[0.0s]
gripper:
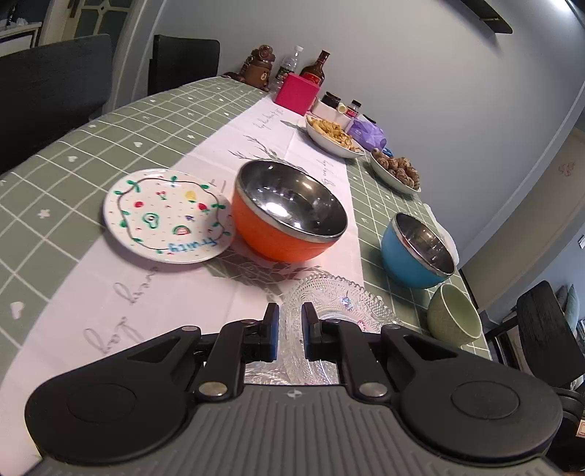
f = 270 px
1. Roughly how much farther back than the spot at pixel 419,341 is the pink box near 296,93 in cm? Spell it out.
Seventy-four centimetres
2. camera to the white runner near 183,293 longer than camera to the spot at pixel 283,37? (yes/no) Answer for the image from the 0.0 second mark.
No
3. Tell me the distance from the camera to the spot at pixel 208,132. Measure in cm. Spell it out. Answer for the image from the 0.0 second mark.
Forty-six centimetres
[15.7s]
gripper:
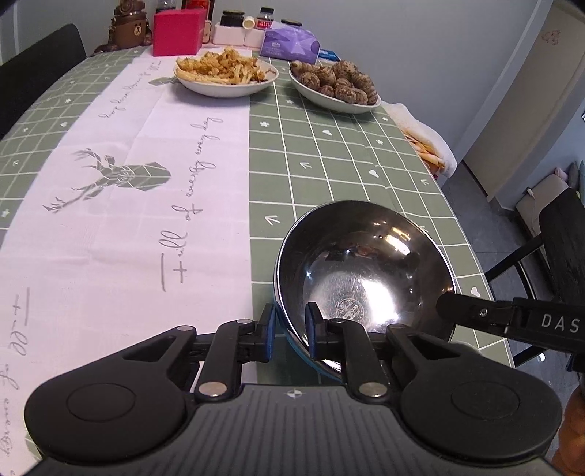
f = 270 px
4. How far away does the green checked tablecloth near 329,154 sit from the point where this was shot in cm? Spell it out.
Thirty-seven centimetres
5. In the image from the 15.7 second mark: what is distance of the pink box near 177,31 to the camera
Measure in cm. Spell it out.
Forty-six centimetres
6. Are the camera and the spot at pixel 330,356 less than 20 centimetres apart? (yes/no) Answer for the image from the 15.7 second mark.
Yes
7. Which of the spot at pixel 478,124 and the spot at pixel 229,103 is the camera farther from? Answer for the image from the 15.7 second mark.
The spot at pixel 478,124
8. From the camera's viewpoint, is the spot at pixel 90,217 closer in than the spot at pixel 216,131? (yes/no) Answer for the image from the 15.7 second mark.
Yes
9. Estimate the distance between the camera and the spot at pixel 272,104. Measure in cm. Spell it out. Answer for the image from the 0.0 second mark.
Eighty-one centimetres
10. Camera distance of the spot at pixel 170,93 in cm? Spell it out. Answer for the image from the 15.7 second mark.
Thirty-nine centimetres
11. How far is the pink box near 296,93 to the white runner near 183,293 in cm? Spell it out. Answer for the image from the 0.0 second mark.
Eighty-two centimetres
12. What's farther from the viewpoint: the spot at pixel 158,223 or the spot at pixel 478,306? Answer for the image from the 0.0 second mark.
The spot at pixel 478,306
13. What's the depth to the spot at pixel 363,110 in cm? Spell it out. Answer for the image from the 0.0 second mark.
One hundred five centimetres
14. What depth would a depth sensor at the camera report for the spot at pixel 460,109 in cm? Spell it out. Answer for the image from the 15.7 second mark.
One hundred centimetres
